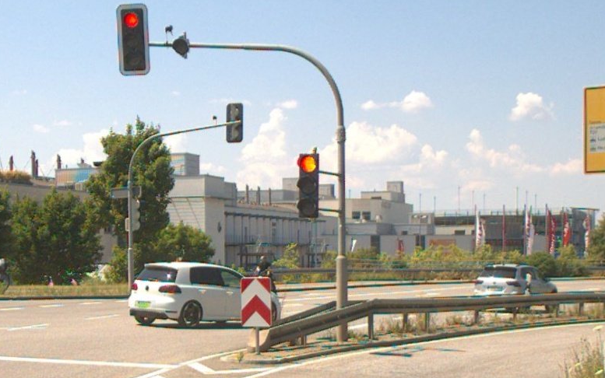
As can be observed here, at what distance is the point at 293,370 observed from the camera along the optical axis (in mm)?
18318

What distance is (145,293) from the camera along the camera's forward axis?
28.6 metres

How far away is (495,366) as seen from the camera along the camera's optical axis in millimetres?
20973

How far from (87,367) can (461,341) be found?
11324 millimetres

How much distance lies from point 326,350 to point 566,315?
754 inches

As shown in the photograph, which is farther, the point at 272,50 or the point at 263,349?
the point at 272,50

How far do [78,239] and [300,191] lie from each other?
5632 cm

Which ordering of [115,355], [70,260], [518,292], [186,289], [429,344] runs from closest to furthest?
[115,355] → [429,344] → [186,289] → [518,292] → [70,260]

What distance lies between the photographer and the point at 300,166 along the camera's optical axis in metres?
23.4

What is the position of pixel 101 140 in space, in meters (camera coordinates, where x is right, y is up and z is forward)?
(-10.15, 2.36, 63.30)

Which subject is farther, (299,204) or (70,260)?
(70,260)

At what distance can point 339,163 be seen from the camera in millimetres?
25114

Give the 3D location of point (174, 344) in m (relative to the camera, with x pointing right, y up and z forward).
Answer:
(-2.31, -2.70, 22.69)

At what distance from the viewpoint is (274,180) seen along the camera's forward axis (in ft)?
66.4

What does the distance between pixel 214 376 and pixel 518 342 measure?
39.9 ft

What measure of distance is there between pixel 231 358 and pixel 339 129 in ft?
22.7

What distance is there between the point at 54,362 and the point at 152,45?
393 inches

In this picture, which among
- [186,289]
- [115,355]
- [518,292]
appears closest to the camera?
[115,355]

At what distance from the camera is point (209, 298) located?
29.4m

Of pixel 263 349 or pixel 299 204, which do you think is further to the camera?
pixel 299 204

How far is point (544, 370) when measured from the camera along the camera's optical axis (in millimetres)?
20489

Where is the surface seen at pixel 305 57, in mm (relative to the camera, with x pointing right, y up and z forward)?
(40, 2496, 25382)

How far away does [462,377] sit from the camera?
1858cm
